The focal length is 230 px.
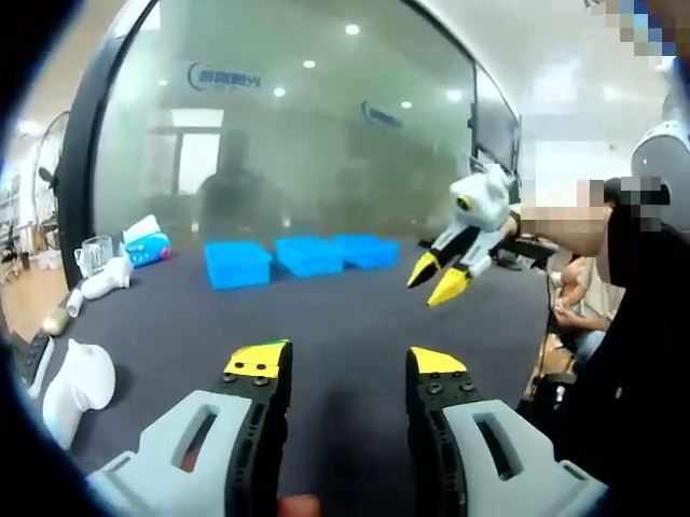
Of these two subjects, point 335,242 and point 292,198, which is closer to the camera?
point 335,242

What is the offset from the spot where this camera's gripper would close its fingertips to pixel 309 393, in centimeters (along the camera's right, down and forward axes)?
(-3.6, 7.6, 4.8)

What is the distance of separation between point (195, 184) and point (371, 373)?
2.045ft

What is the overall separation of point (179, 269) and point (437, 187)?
117.1 cm

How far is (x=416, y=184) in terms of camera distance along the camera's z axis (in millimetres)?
1026

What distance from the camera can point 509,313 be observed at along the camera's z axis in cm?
33.4

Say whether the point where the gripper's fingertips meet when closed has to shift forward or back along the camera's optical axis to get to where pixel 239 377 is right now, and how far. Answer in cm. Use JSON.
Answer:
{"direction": "back", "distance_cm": 5.7}

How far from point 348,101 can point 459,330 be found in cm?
80.6

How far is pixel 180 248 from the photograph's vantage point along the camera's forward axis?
0.517m

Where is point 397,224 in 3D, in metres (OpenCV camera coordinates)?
(0.197, -0.121, 1.006)

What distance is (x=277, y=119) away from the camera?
0.592 meters

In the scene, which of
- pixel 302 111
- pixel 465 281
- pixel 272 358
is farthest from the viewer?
pixel 302 111

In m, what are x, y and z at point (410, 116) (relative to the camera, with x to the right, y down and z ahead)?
(0.263, -0.621, 0.901)

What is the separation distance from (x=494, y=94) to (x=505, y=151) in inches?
11.74

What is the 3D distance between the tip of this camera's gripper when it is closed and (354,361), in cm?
12.0

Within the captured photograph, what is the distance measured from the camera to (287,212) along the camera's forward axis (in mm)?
697

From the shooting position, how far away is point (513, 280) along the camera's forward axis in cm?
52.1

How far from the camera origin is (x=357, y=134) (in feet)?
2.535

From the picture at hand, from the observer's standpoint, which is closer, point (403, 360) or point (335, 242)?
point (403, 360)

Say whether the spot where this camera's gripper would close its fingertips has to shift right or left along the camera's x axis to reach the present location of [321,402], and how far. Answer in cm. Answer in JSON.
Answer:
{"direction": "left", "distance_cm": 2.4}

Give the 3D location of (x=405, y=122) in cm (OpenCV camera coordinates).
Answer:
(23.8, -58.3, 89.5)

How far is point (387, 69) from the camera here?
760mm

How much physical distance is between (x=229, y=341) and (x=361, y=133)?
0.805m

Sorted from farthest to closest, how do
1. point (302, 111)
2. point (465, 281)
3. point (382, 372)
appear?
point (302, 111) → point (465, 281) → point (382, 372)

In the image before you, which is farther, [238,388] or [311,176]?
[311,176]

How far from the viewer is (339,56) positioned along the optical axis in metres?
0.629

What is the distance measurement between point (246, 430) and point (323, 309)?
0.966 feet
